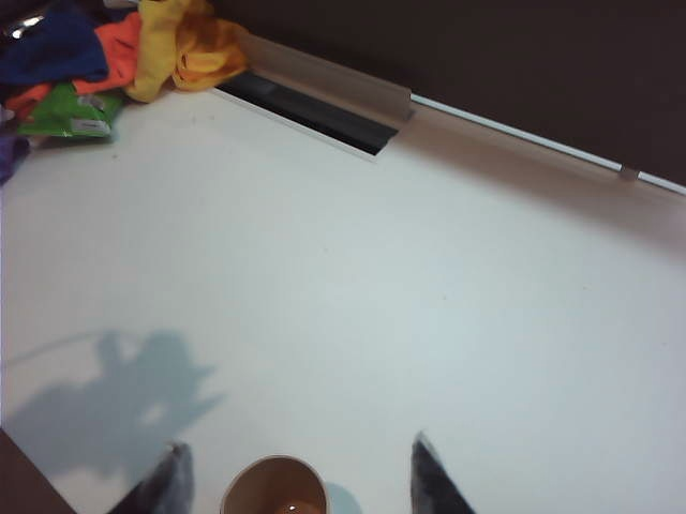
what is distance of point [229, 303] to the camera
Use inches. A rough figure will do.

23 inches.

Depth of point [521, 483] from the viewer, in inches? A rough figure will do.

18 inches.

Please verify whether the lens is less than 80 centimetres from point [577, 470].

Yes.

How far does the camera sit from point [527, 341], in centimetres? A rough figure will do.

54 centimetres.

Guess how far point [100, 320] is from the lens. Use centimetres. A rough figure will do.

60 centimetres.

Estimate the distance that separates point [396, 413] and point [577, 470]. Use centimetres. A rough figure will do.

17 centimetres.

